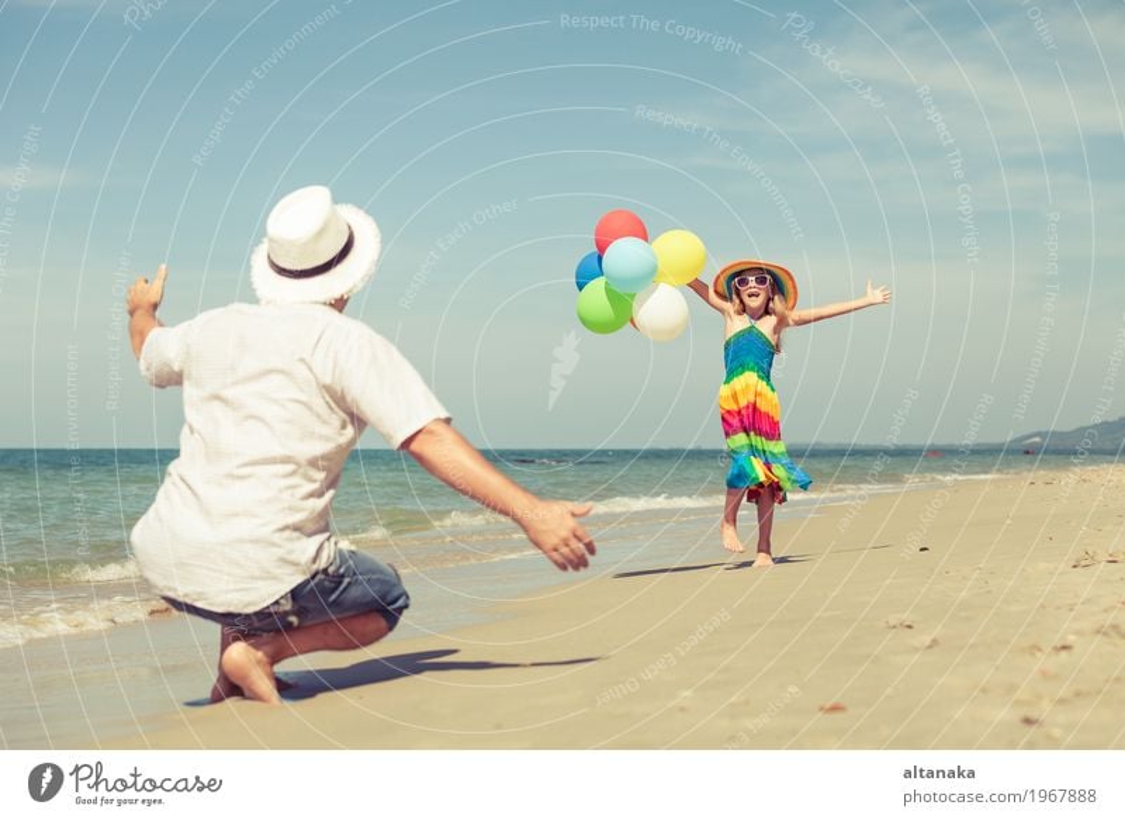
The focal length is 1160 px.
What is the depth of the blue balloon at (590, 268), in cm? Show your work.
Endpoints: (595, 250), (578, 290)
Actual size ≈ 36.4 cm
Size in pixels = sqrt((595 - 578)^2 + (290 - 250)^2) = 43 px
Distance from the camera = focal length * actual size / size in pixels = 1160 * 36.4 / 43 = 982.0 cm
